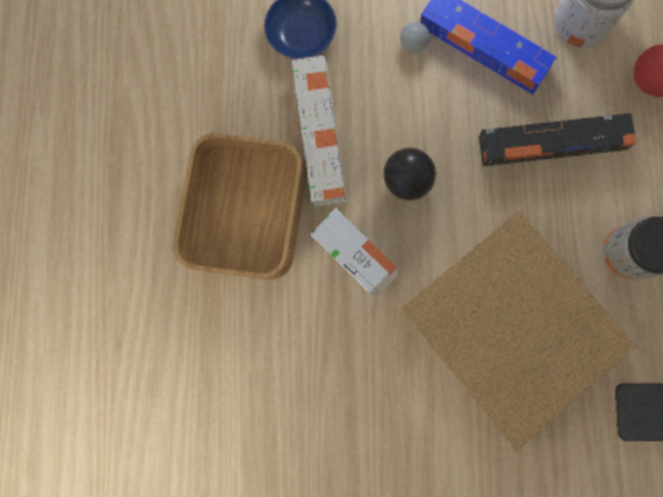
Say the depth of the ball @ [415, 37]. (Unit: centimeters)
76.4

Find the distance between the point at [297, 56] and the camera. (Unit: centimeters)
80.3

What's the distance between the point at [292, 169] and the ball @ [415, 37]? (Unit: centimeters)
23.4

What distance separates the point at [470, 270] from the camera? (Unit: centimeters)
73.3

The point at [297, 56] from the point at [470, 270], distance? (Unit: centimeters)
36.0

In three-dimensional space, how far apart are the point at [337, 158] and the point at [638, 293]? (Unit: centimeters)
41.8

